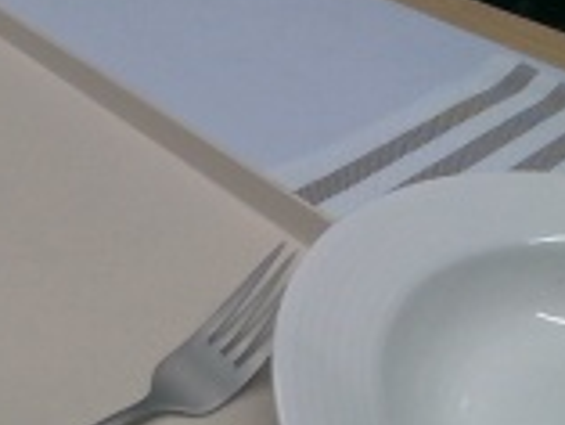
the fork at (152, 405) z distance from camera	9.0 inches.
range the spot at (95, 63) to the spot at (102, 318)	7.3 inches.
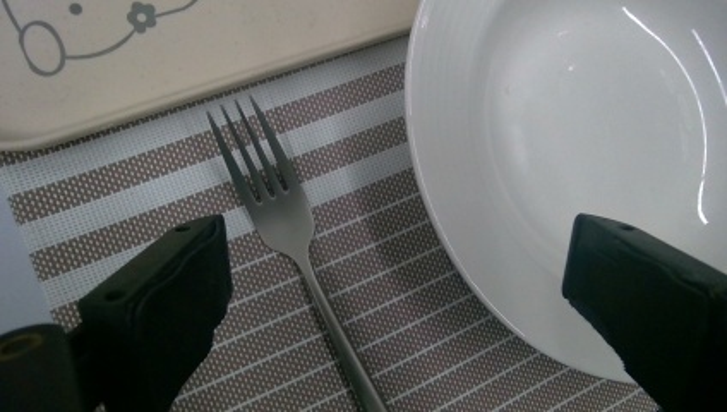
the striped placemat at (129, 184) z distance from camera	5.7 inches.
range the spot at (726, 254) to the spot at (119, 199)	10.2 inches.
